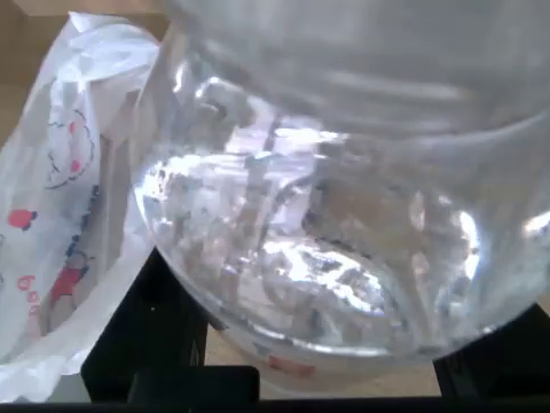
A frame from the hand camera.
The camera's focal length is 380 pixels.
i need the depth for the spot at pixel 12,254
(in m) 0.369 m.
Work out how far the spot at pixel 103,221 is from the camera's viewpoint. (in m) 0.408 m.
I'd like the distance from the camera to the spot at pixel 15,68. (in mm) 601 mm.
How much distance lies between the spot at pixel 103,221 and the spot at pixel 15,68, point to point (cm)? 39.0 cm.
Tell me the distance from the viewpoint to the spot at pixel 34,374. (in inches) 9.3 in.
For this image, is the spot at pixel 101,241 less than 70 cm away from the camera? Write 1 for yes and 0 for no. 1
